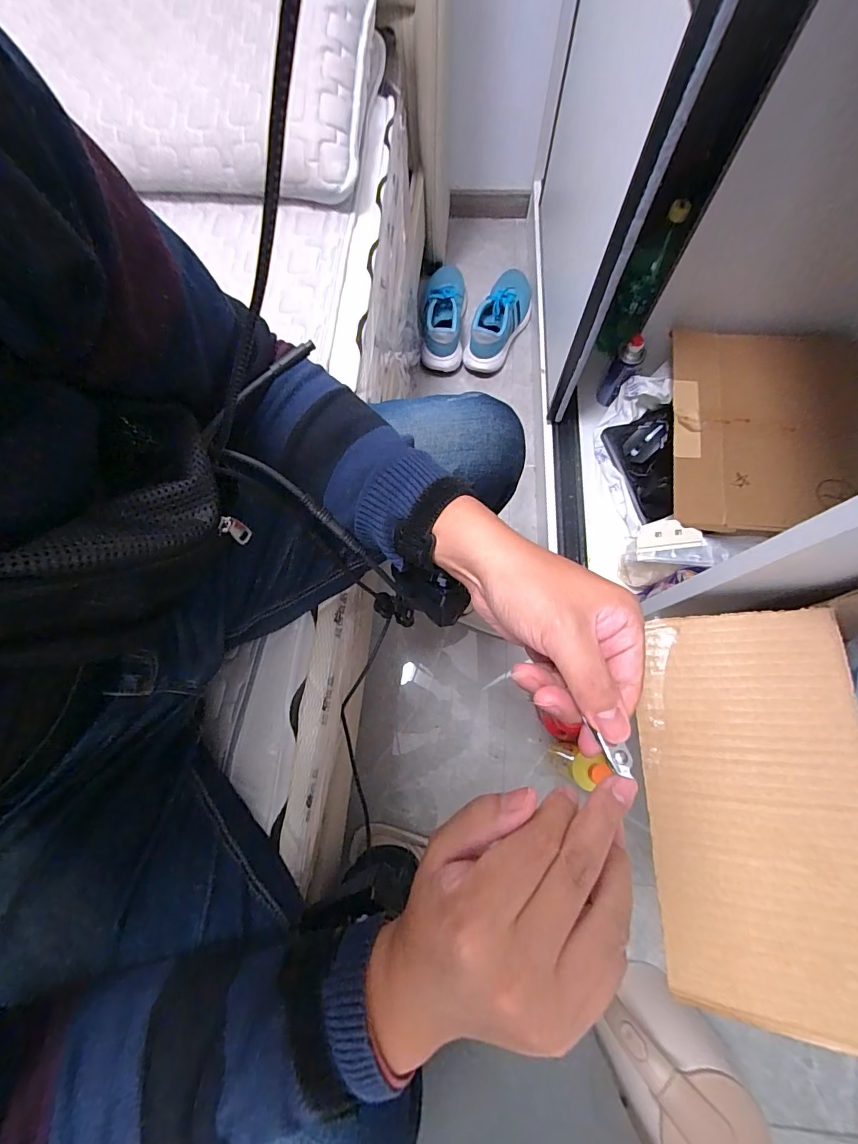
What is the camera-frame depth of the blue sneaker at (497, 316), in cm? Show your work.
Edge pixels: (525, 275), (470, 372)
Physical span across the view ~ 27.5 cm
Span in pixels = sqrt((525 - 470)**2 + (372 - 275)**2) = 112 px
Focal length ~ 450 px
Distance = focal length * physical span / span in pixels = 450 * 27.5 / 112 = 110.5 cm
